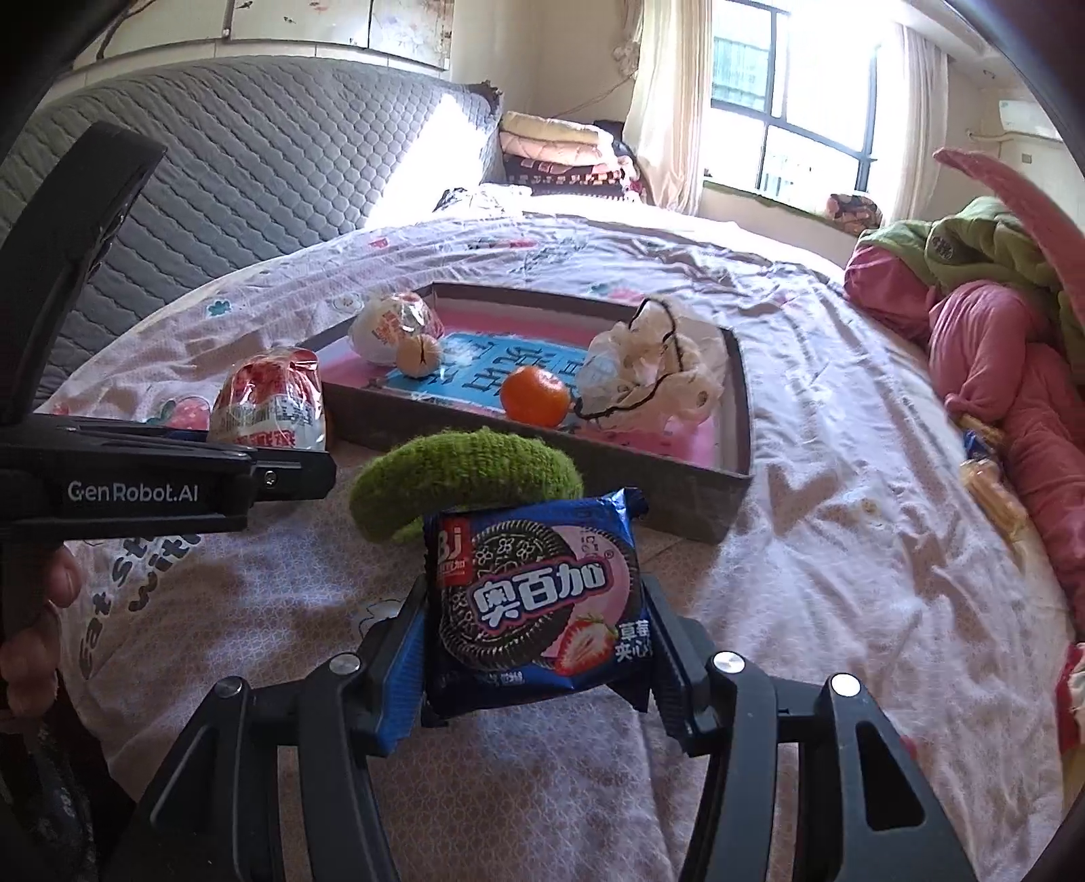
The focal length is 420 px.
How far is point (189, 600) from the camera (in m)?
0.135
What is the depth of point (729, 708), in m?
0.064
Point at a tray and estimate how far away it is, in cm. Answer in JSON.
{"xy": [691, 475], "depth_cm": 16.3}
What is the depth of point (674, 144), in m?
1.819
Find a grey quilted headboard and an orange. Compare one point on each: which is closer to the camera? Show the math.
Grey quilted headboard: pixel (239, 185), depth: about 52.3 cm
Orange: pixel (533, 396), depth: about 21.6 cm
Depths: 21.6 < 52.3
Closer: orange
